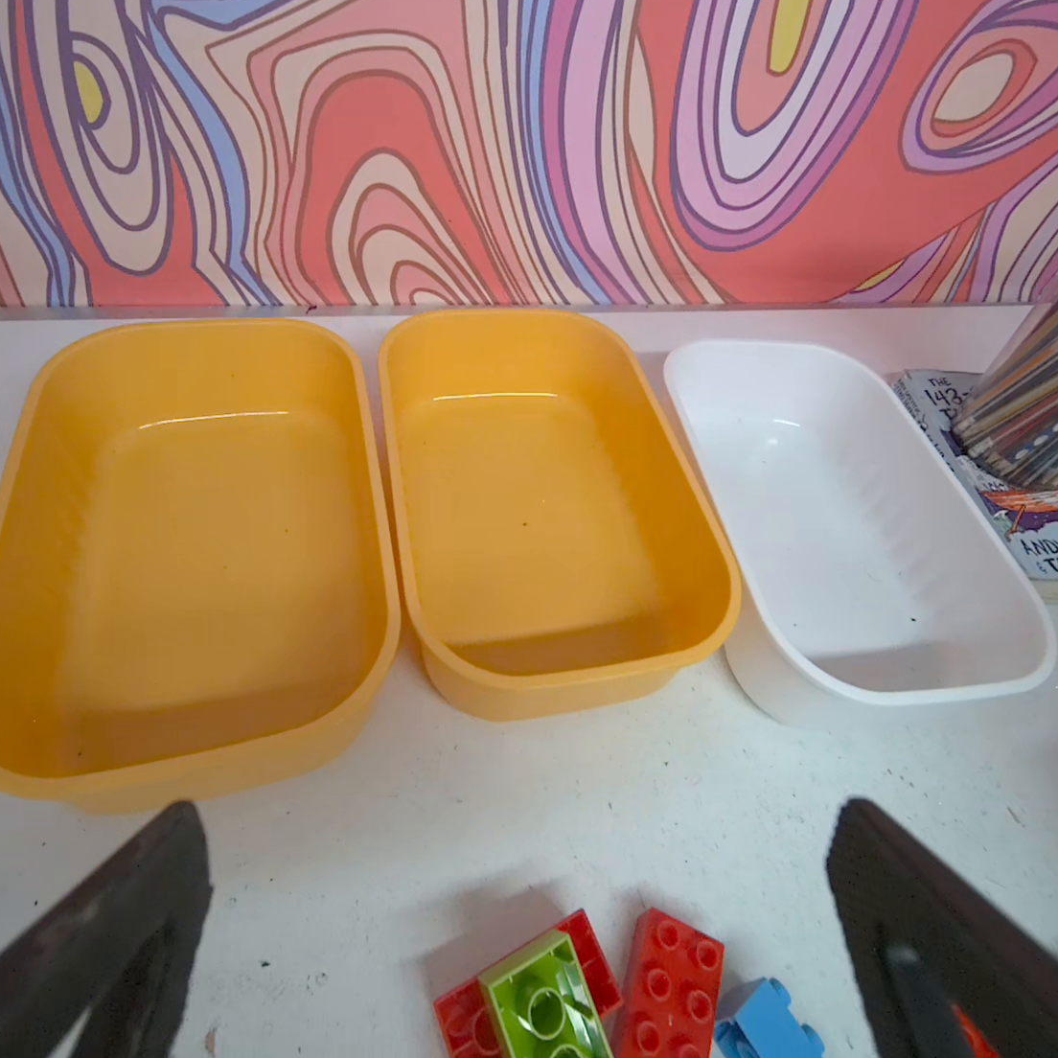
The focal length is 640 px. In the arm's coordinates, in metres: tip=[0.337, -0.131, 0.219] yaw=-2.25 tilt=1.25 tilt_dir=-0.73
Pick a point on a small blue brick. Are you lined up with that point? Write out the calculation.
Small blue brick: pixel (760, 1009)
Going straight down, the gripper lands at: (423, 1036)
Error right in the image: about 0.121 m
Error up in the image: about 0.005 m
Image right, in the arm's axes = (cos(yaw), sin(yaw)) = (cos(-2.25), sin(-2.25)) = (-0.628, -0.778)
Image up, in the arm's axes = (-sin(yaw), cos(yaw)) = (0.778, -0.628)
Move = error right * image right + error up * image up = 0.121 * (-0.628, -0.778) + 0.005 * (0.778, -0.628) = (-0.072, -0.097) m
Target = tip + move = (0.337, -0.131) + (-0.072, -0.097) = (0.265, -0.228) m
Distance to move = sqrt((-0.072)^2 + (-0.097)^2) = 0.121 m
Lined up (within 0.02 m)? 0.121 >= 0.02, so no
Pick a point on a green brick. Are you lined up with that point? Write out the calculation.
Green brick: pixel (537, 994)
Going straight down, the gripper lands at: (423, 1036)
Error right in the image: about 0.035 m
Error up in the image: about 0.006 m
Image right, in the arm's axes = (cos(yaw), sin(yaw)) = (cos(-2.25), sin(-2.25)) = (-0.628, -0.778)
Image up, in the arm's axes = (-sin(yaw), cos(yaw)) = (0.778, -0.628)
Move = error right * image right + error up * image up = 0.035 * (-0.628, -0.778) + 0.006 * (0.778, -0.628) = (-0.017, -0.031) m
Target = tip + move = (0.337, -0.131) + (-0.017, -0.031) = (0.320, -0.162) m
Distance to move = sqrt((-0.017)^2 + (-0.031)^2) = 0.035 m
Lined up (within 0.02 m)? 0.035 >= 0.02, so no
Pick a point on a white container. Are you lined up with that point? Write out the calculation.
White container: pixel (894, 610)
Going straight down, the gripper lands at: (423, 1036)
Error right in the image: about 0.269 m
Error up in the image: about 0.192 m
Image right, in the arm's axes = (cos(yaw), sin(yaw)) = (cos(-2.25), sin(-2.25)) = (-0.628, -0.778)
Image up, in the arm's axes = (-sin(yaw), cos(yaw)) = (0.778, -0.628)
Move = error right * image right + error up * image up = 0.269 * (-0.628, -0.778) + 0.192 * (0.778, -0.628) = (-0.020, -0.330) m
Target = tip + move = (0.337, -0.131) + (-0.020, -0.330) = (0.317, -0.461) m
Distance to move = sqrt((-0.020)^2 + (-0.330)^2) = 0.331 m
Lined up (within 0.02 m)? 0.331 >= 0.02, so no
